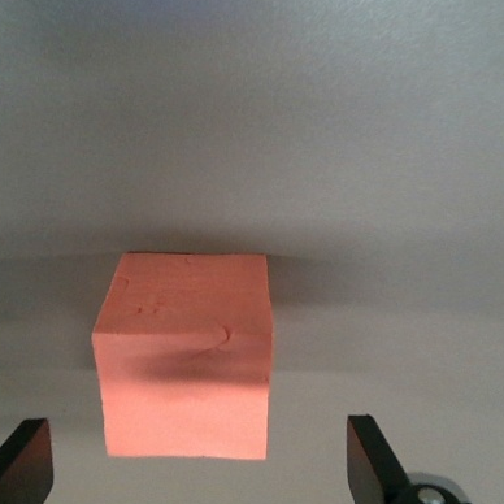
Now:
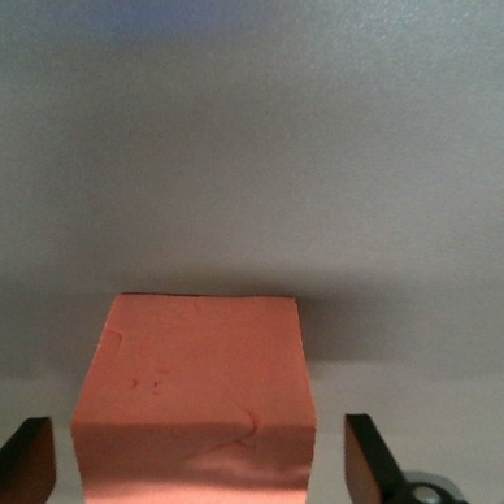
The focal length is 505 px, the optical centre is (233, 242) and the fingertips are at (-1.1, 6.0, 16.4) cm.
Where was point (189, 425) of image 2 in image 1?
[180, 337]
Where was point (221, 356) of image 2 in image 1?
[205, 294]
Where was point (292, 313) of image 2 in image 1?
[262, 265]
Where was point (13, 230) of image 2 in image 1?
[41, 201]
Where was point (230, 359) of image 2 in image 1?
[212, 296]
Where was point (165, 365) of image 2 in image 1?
[162, 299]
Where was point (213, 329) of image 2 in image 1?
[200, 276]
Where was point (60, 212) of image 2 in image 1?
[79, 186]
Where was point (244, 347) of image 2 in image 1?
[224, 288]
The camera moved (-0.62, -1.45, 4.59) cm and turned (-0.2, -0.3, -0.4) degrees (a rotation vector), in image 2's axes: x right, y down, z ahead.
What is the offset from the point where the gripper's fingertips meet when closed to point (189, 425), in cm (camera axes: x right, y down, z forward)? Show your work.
Match in image 1: (180, 337)
Lens distortion: small
Without the rotation = (180, 337) rotated by (0.2, 0.3, 0.4) degrees = (182, 335)
Parallax in y = 335 - 425 = -90 px
Pixels from centre = 335 - 242 = 93 px
Depth = (focal length * move down - pixels from centre * move ahead) / parallax = (505 * (-1.45) - 93 * 4.59) / (-90) = (-732.25 - 426.87) / (-90) = -1159.12 / (-90) = 12.9 cm
Right of the camera = (x - centre x) * depth / focal length = (189 - 233) * 12.9 / 505 = -1.1 cm
Down from the camera = (y - centre y) * depth / focal length = (425 - 242) * 12.9 / 505 = 4.7 cm
Offset = (right, down, depth) - fingertips = (-1.1, 4.7, 12.9) - (-1.1, 6.0, 16.4) = (0.0, -1.3, -3.5) cm
Would the fingertips close on that exact spot? maybe
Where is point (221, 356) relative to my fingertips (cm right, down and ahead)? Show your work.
Match in image 1: (205, 294)
Lens distortion: small
Without the rotation = (205, 294) rotated by (0.2, 0.3, 0.4) degrees = (207, 292)
Parallax in y = 292 - 356 = -64 px
Pixels from centre = 292 - 242 = 50 px
Depth = (focal length * move down - pixels from centre * move ahead) / parallax = (505 * (-1.45) - 50 * 4.59) / (-64) = (-732.25 - 229.5) / (-64) = -961.75 / (-64) = 15.0 cm
Right of the camera = (x - centre x) * depth / focal length = (221 - 233) * 15.0 / 505 = -0.4 cm
Down from the camera = (y - centre y) * depth / focal length = (356 - 242) * 15.0 / 505 = 3.4 cm
Offset = (right, down, depth) - fingertips = (-0.4, 3.4, 15.0) - (-1.1, 6.0, 16.4) = (0.7, -2.6, -1.4) cm
Would the fingertips close on that exact spot? no
